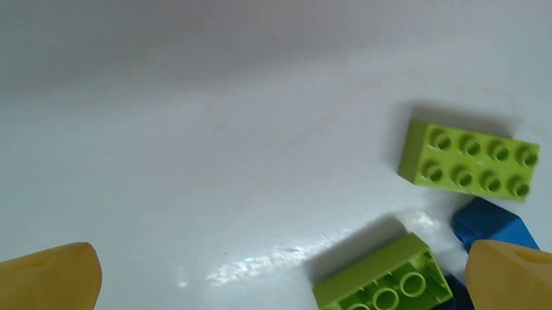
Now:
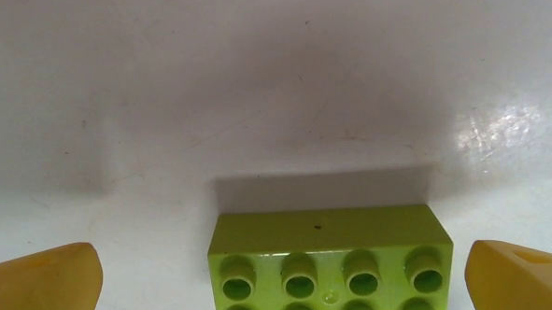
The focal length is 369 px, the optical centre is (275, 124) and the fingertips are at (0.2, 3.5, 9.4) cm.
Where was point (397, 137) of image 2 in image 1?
[507, 98]
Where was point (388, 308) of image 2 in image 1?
[503, 178]
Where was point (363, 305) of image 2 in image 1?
[493, 173]
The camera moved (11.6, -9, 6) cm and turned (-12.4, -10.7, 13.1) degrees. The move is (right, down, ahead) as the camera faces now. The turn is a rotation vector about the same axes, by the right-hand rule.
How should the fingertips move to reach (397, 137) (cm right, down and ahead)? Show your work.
In image 1: (507, 98)
Lens distortion: small
Without the rotation = (507, 98) rotated by (12.4, 10.7, -13.1) degrees = (611, -69)
Shift in x = 611 - 397 = 214 px
Pixels from centre = 611 - 275 = 336 px
Depth = (focal length * move right - pixels from centre * move ahead) / shift = (369 * 11.6 - 336 * 6) / 214 = (4280.4 - 2016) / 214 = 2264.4 / 214 = 10.6 cm
Right of the camera = (x - centre x) * depth / focal length = (397 - 275) * 10.6 / 369 = 3.5 cm
Down from the camera = (y - centre y) * depth / focal length = (137 - 124) * 10.6 / 369 = 0.4 cm
From the fingertips = (right, down, depth) - fingertips = (3.5, 0.4, 10.6) - (0.2, 3.5, 9.4) = (3.3, -3.1, 1.2) cm
Would the fingertips close on that exact spot? no
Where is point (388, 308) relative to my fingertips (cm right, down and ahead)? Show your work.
In image 1: (503, 178)
Lens distortion: small
Without the rotation = (503, 178) rotated by (12.4, 10.7, -13.1) degrees = (612, 30)
Shift in y = 30 - 308 = -278 px
Pixels from centre = 30 - 124 = -94 px
Depth = (focal length * move down - pixels from centre * move ahead) / shift = (369 * (-9) - (-94) * 6) / (-278) = (-3321 - (-564)) / (-278) = -2757 / (-278) = 9.9 cm
Right of the camera = (x - centre x) * depth / focal length = (388 - 275) * 9.9 / 369 = 3.0 cm
Down from the camera = (y - centre y) * depth / focal length = (308 - 124) * 9.9 / 369 = 4.9 cm
From the fingertips = (right, down, depth) - fingertips = (3.0, 4.9, 9.9) - (0.2, 3.5, 9.4) = (2.8, 1.4, 0.5) cm
Would the fingertips close on that exact spot? maybe
